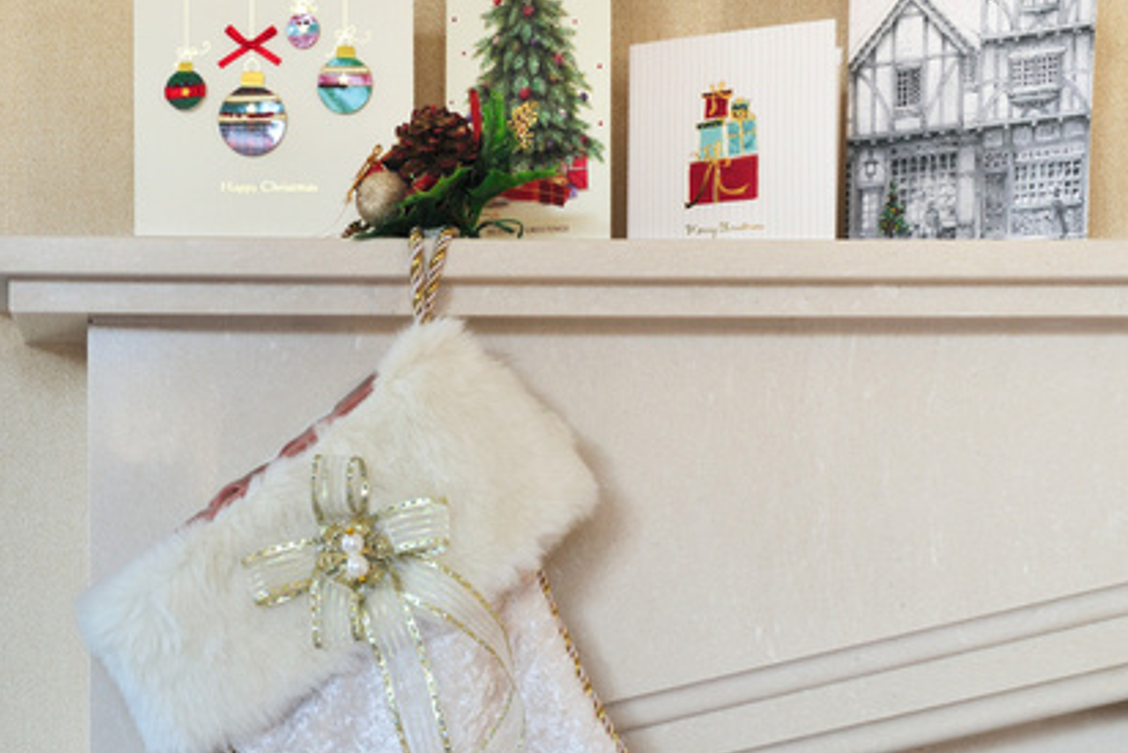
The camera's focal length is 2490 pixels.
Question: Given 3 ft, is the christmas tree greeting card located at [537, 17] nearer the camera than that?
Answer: No.

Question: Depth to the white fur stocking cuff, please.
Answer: 4.0 ft.

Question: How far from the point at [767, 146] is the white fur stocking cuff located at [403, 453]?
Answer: 0.9 ft.

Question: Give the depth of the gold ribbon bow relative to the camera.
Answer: 4.0 ft.

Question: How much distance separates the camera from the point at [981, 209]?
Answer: 4.3 ft.

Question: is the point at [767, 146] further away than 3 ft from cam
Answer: Yes.

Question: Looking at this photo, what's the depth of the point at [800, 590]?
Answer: 4.3 ft.

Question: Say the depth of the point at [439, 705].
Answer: 4.0 ft.

